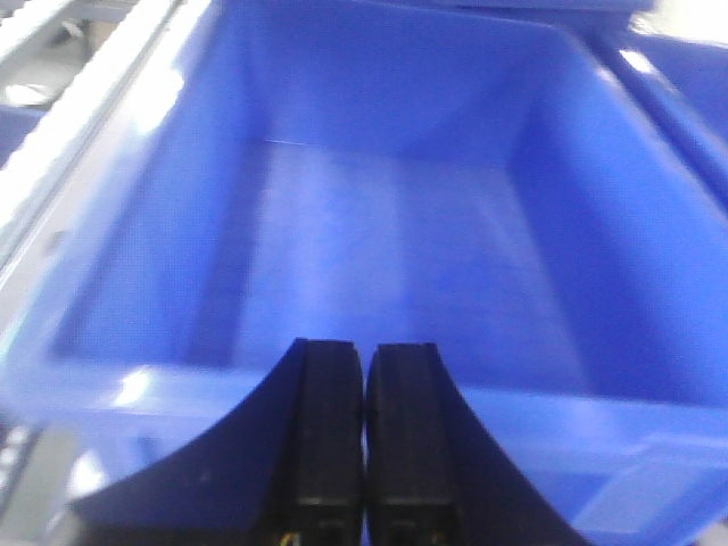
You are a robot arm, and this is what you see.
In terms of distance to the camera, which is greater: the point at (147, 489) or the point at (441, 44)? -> The point at (441, 44)
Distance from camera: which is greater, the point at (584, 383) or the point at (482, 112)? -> The point at (482, 112)
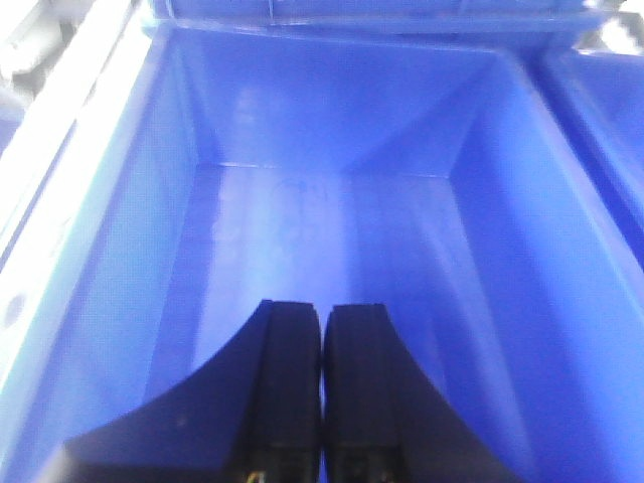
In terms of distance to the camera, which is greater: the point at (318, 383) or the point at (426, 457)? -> The point at (318, 383)
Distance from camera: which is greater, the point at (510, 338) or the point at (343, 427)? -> The point at (510, 338)
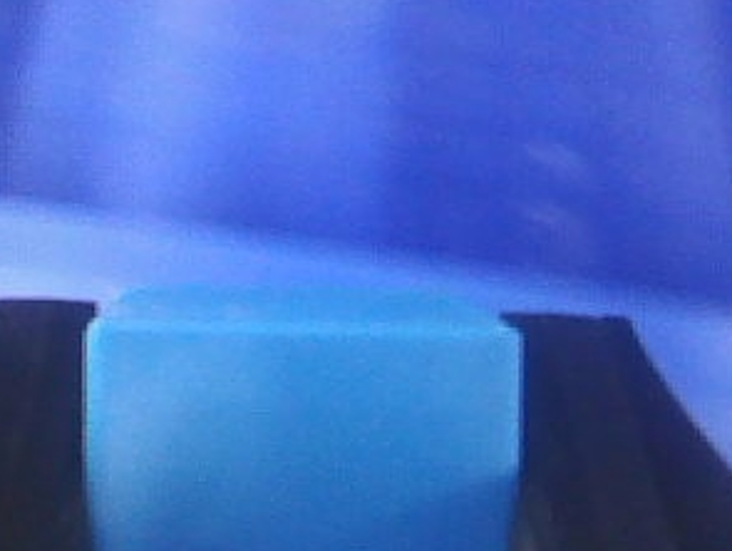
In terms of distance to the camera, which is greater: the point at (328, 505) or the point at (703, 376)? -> The point at (703, 376)
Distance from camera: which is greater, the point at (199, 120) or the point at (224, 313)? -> The point at (199, 120)
